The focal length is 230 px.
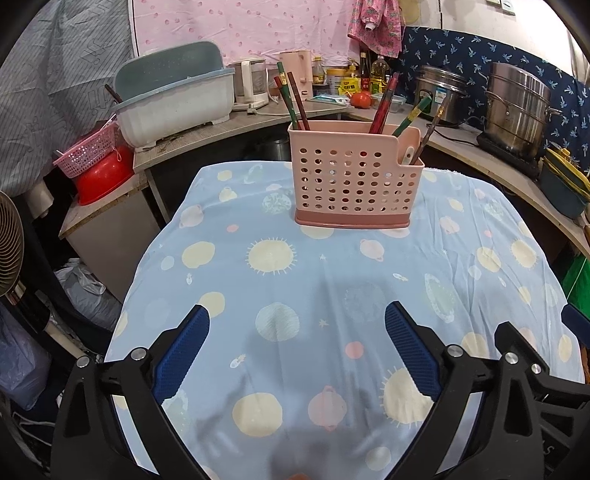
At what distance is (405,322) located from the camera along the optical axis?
0.281 feet

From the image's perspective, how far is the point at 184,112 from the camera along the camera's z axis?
1.853ft

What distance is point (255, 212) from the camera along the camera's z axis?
38.4 cm

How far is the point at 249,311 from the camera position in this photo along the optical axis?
24.9 cm

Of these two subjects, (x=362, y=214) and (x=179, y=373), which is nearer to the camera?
(x=179, y=373)

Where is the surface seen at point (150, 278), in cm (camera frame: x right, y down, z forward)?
(-21.1, 5.6, 28.4)

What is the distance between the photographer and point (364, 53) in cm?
90.5

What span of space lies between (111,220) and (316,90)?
1050mm

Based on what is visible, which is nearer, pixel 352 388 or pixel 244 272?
pixel 352 388

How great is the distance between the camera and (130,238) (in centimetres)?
61.2

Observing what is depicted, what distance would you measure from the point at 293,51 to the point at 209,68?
1.189ft

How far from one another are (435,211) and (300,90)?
0.82 metres

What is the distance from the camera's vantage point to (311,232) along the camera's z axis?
340 mm

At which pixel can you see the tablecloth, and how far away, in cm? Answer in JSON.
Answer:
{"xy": [332, 277], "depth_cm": 27.9}

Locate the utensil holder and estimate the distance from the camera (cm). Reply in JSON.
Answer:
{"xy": [356, 176], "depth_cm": 28.7}

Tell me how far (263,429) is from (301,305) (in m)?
0.14

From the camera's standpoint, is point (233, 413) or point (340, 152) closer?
point (233, 413)

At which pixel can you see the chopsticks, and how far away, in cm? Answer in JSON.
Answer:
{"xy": [298, 101], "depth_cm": 28.1}

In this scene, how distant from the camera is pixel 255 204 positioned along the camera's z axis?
399mm

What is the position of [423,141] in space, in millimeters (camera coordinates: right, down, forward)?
(189, -144, 278)
